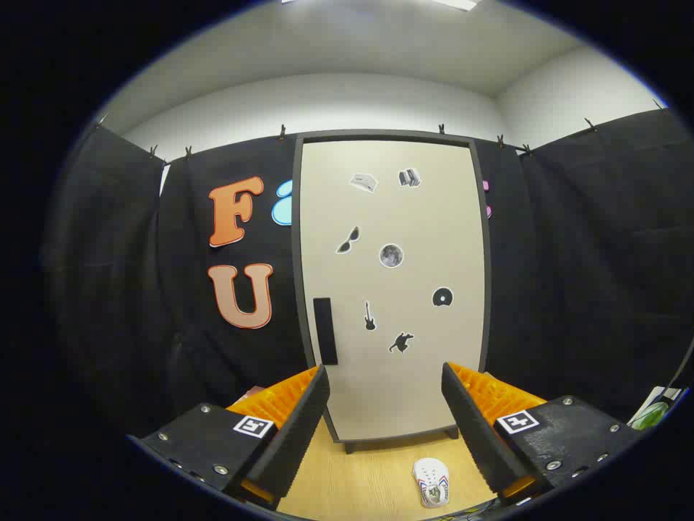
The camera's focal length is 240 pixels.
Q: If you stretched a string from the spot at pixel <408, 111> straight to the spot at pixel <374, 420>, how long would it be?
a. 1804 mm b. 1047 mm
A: a
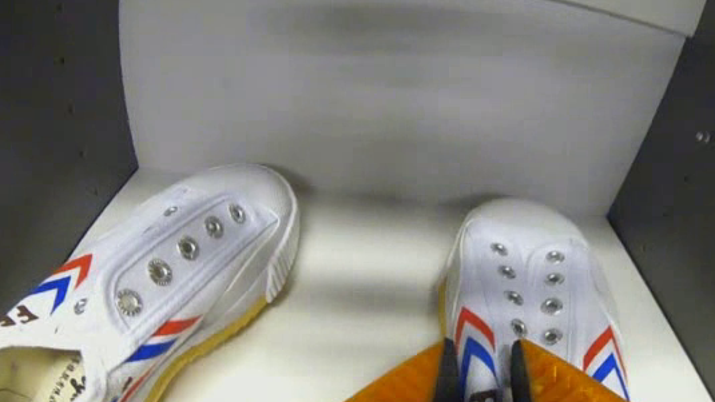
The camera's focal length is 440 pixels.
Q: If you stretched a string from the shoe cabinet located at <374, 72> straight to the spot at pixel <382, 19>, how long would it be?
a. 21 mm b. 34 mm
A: b
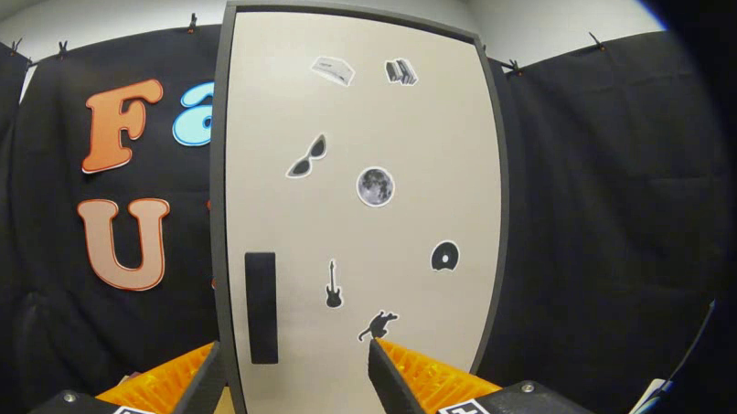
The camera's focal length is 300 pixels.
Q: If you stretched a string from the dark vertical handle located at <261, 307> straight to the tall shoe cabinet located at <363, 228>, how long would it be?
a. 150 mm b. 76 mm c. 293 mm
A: a
